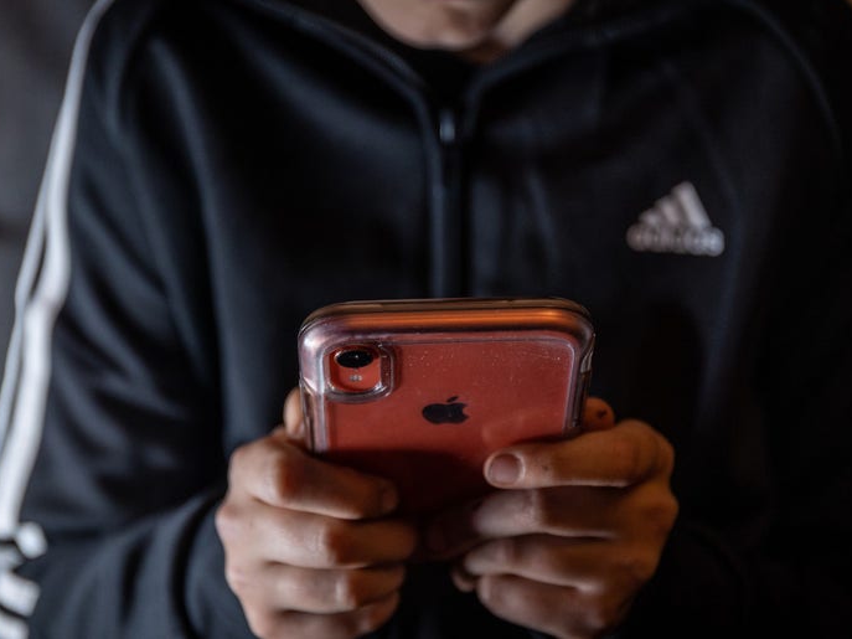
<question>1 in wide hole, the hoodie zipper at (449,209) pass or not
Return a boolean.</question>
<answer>true</answer>
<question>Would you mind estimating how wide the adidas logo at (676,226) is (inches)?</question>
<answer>1.4</answer>
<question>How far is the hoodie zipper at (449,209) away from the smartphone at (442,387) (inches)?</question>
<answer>4.7</answer>
